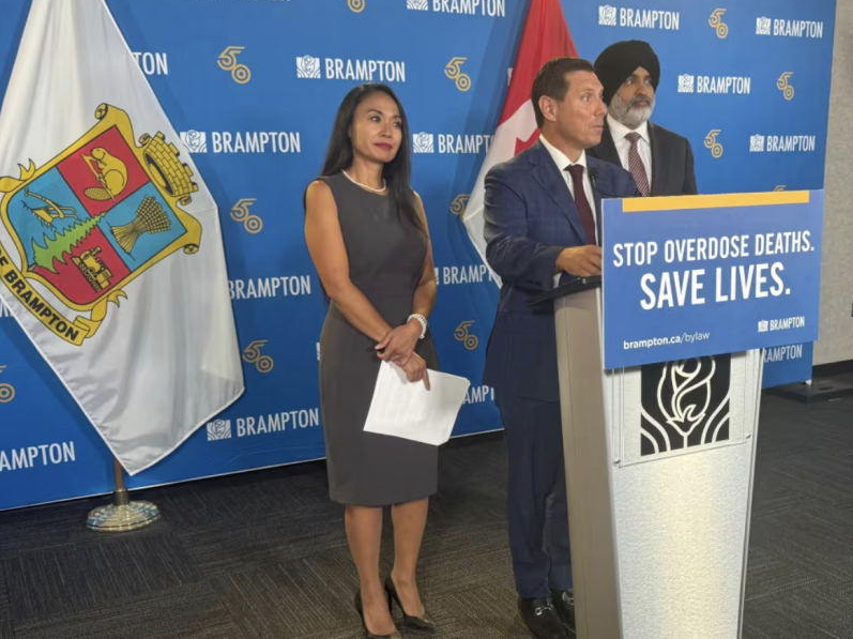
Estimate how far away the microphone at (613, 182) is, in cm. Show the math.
Edge pixels: (587, 163), (639, 196)
Actual size parallel to the image plane ≈ 15.3 cm
Size in the image = √((639 - 587)² + (196 - 163)²) = 62 px
Focal length ≈ 920 px
Distance = focal length × actual size / size in the image = 920 × 15.3 / 62 = 227.0 cm
